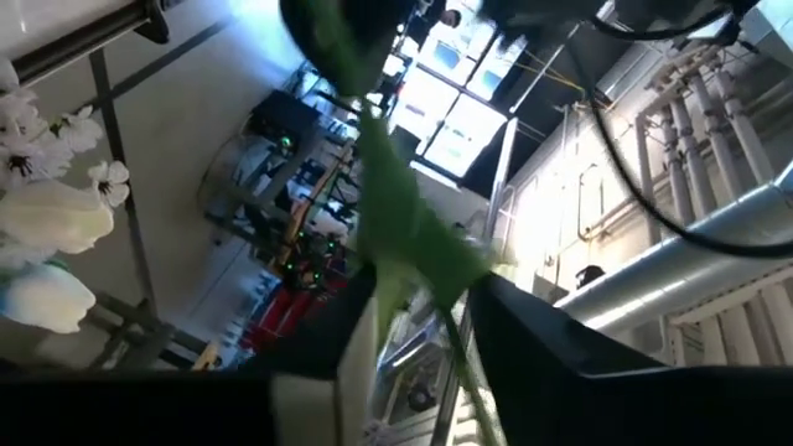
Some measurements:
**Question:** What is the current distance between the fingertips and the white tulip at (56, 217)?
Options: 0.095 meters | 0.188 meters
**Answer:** 0.188 meters

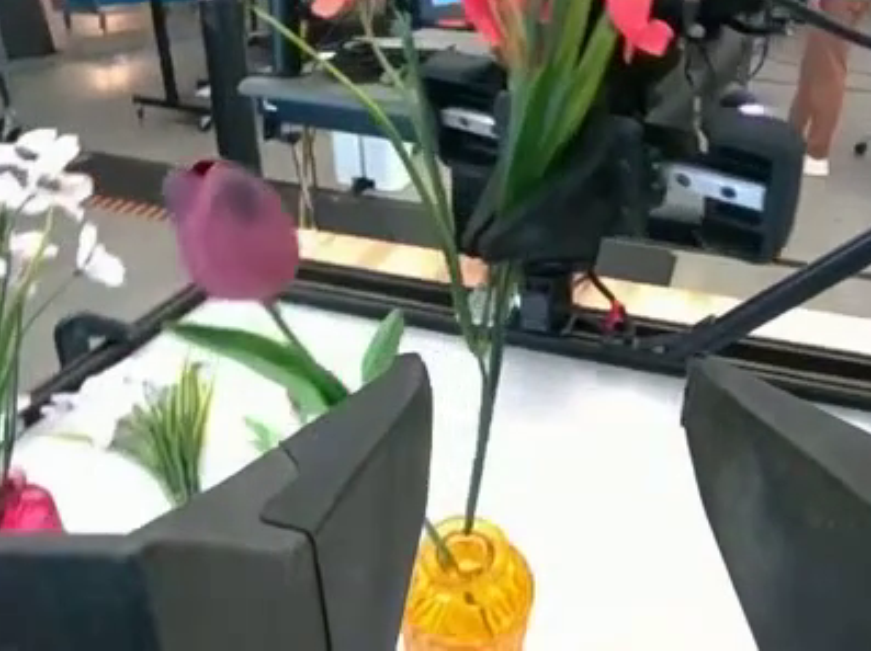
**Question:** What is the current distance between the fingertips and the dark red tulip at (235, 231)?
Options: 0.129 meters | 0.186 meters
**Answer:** 0.129 meters

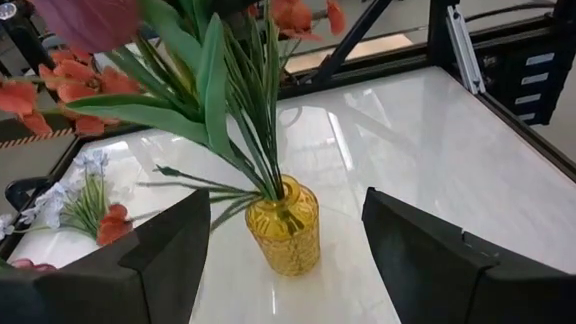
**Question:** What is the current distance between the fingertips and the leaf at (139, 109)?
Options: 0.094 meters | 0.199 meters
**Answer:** 0.094 meters

